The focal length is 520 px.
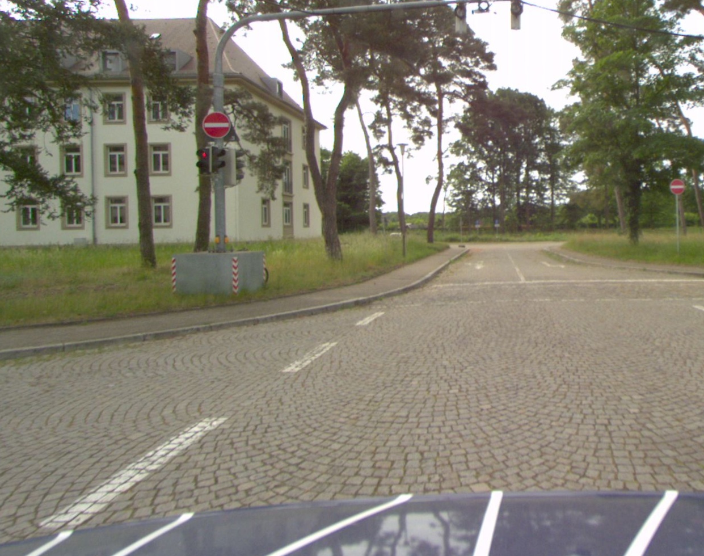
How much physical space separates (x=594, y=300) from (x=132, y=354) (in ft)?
29.0

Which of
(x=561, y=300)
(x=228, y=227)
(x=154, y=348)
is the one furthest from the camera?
(x=228, y=227)

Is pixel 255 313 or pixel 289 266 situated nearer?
pixel 255 313

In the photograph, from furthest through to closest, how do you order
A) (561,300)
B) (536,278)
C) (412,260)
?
(412,260) → (536,278) → (561,300)

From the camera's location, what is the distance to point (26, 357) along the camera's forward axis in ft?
29.6

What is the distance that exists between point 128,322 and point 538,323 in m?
7.44

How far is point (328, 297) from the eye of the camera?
1389 centimetres

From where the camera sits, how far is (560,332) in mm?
7765

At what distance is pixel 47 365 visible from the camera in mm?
8826

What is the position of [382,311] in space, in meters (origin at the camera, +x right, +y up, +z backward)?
(0.79, -0.73, -11.84)

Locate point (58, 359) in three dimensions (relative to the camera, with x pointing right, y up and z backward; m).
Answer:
(-3.87, -1.10, -8.89)

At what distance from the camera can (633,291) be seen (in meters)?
12.0

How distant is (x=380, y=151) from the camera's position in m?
32.1

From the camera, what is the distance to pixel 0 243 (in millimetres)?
42585

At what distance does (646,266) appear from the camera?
732 inches

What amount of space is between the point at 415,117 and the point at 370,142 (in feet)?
47.6

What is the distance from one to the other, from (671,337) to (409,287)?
8.82m

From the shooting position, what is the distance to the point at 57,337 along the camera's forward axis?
10257 mm

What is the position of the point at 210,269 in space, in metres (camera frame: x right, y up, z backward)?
(-2.77, 0.23, -12.43)

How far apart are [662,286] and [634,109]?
12.5m

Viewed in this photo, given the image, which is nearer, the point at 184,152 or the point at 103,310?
the point at 103,310

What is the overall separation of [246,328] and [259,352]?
6.93ft

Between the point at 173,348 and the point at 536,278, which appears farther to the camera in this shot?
the point at 536,278
